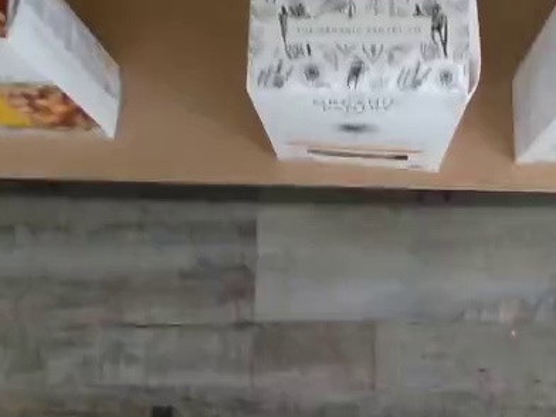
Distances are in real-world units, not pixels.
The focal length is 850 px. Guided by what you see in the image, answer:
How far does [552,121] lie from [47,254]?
0.423 meters

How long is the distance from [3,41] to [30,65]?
0.038 metres

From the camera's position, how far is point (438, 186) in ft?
2.042

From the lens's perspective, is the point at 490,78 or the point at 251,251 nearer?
the point at 490,78

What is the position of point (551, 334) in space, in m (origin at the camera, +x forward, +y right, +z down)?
(0.660, 0.212, 0.098)

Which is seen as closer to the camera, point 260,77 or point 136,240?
point 260,77

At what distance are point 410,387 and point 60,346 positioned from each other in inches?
11.11

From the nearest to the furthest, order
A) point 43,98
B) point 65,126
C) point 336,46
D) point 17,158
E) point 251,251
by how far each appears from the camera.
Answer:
1. point 336,46
2. point 43,98
3. point 65,126
4. point 17,158
5. point 251,251

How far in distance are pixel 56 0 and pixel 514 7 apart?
1.094ft

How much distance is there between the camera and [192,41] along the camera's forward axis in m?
0.655

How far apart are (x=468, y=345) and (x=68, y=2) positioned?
0.409 m

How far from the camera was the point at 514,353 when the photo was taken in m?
0.660

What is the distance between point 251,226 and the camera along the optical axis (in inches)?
27.61

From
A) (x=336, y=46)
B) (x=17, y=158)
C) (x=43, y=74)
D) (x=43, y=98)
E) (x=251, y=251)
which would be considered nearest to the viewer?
(x=336, y=46)

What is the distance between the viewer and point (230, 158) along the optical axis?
0.638m

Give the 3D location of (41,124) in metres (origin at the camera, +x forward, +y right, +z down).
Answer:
(0.608, -0.165, -0.059)

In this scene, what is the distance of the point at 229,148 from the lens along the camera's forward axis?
639mm

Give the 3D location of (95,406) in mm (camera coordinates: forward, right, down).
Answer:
(686, -144, 157)

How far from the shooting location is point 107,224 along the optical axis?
713mm

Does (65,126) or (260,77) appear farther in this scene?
(65,126)

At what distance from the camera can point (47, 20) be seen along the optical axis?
500mm

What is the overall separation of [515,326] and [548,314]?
27mm

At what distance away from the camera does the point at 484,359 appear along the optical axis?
26.06 inches
